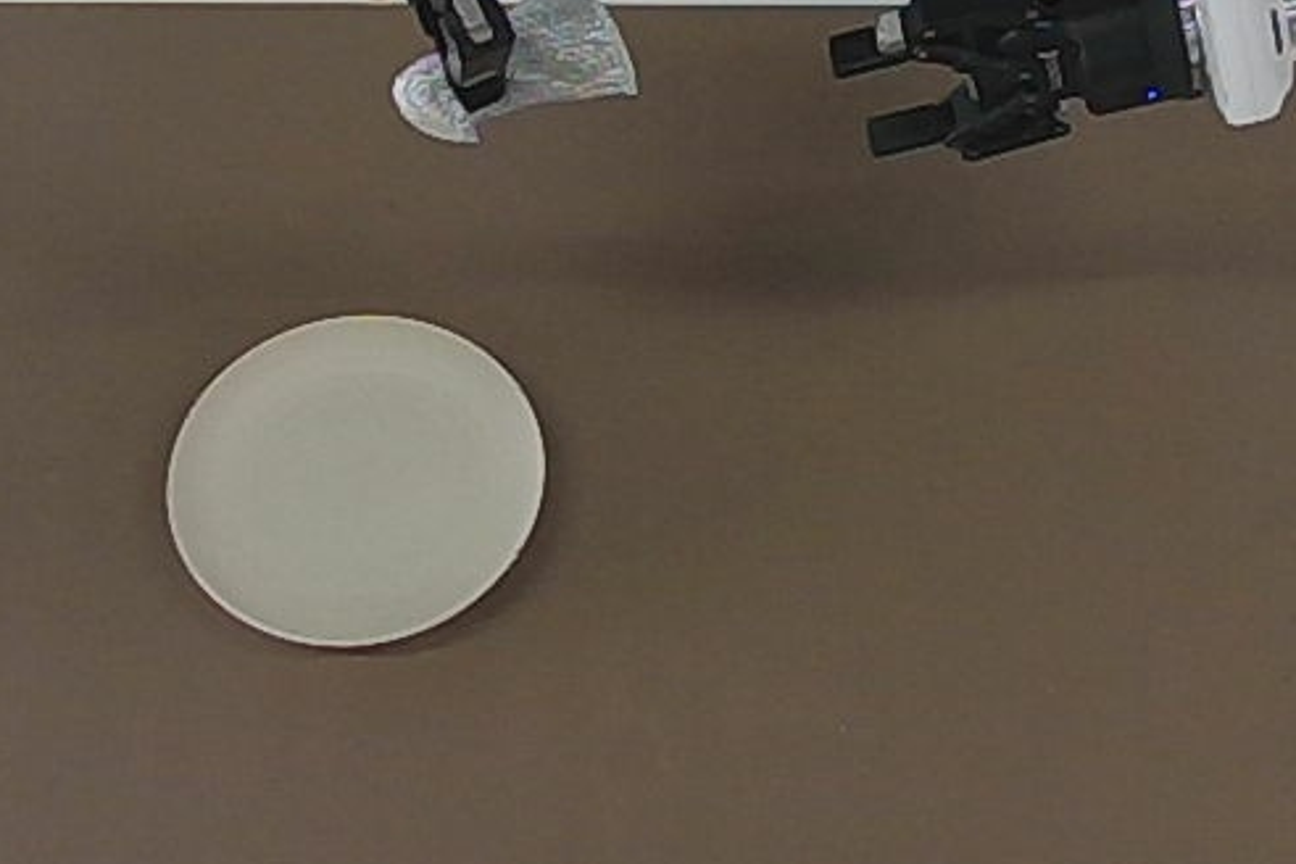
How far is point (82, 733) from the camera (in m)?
0.902
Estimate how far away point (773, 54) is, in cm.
122.3
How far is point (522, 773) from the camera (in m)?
0.896
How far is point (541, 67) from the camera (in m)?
0.787
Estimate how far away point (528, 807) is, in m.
0.883
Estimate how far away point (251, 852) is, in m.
0.865
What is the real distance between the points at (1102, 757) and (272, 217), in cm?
63.5
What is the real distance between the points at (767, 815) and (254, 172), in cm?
56.4
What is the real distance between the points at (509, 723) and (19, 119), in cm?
58.3
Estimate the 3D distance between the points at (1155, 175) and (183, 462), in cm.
69.7
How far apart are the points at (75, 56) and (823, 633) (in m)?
0.697
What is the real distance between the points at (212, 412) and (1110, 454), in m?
0.564
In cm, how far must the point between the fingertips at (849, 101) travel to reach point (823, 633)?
31.7
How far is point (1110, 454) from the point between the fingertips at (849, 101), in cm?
33.1
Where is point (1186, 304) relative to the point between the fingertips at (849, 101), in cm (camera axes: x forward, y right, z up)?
24.4, 26.3, -10.4
